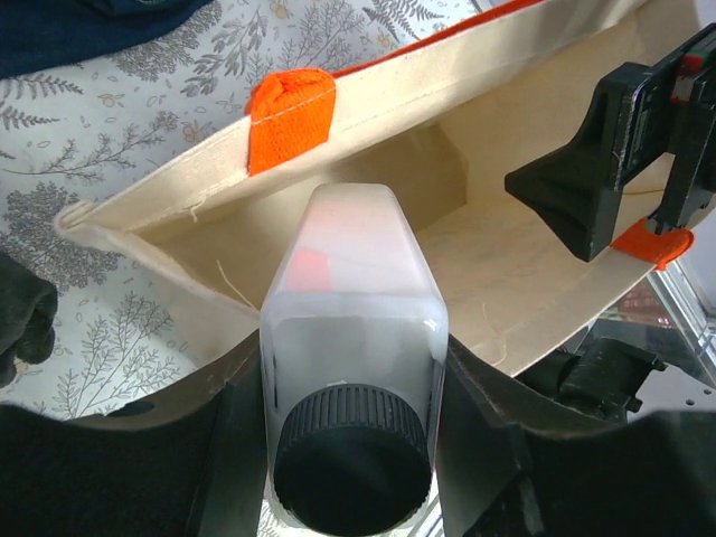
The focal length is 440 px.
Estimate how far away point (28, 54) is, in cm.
31.8
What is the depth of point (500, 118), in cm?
37.9
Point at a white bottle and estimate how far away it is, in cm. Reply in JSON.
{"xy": [354, 313], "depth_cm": 10.0}
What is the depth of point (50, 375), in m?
0.34
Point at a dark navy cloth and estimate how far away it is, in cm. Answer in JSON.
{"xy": [46, 34], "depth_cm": 31.9}
